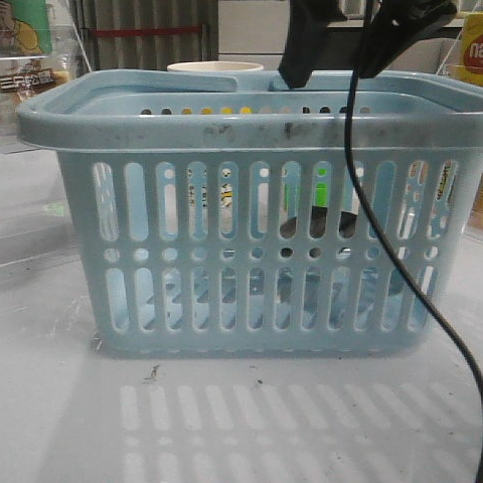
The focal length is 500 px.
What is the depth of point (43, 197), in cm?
70.3
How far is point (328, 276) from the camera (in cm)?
33.1
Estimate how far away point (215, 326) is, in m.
0.353
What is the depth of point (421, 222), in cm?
31.6
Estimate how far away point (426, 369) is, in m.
0.357
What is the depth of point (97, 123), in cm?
26.6
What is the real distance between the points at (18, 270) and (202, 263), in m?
0.260
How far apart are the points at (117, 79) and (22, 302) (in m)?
0.221
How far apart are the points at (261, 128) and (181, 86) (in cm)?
23.2
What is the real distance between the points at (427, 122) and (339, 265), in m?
0.105
